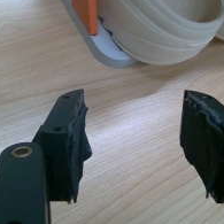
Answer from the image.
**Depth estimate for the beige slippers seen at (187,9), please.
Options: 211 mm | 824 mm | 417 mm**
211 mm

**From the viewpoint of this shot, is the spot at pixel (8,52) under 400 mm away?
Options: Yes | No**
Yes

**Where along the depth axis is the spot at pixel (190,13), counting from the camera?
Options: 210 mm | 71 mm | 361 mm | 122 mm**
210 mm

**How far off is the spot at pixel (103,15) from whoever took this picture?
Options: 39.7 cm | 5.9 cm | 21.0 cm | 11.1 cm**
21.0 cm

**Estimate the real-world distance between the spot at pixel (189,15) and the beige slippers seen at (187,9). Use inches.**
0.2 in.

